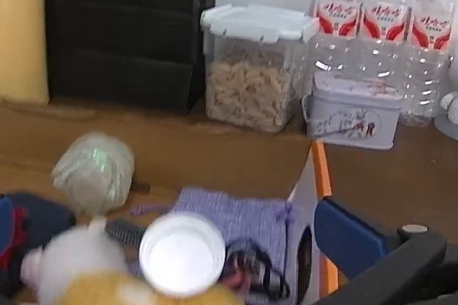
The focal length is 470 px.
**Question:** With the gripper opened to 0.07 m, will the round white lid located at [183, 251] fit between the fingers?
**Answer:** Yes.

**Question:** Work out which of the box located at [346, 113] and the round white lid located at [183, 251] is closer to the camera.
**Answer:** The round white lid.

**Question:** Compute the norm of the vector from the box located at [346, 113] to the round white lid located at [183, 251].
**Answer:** 0.332 m.

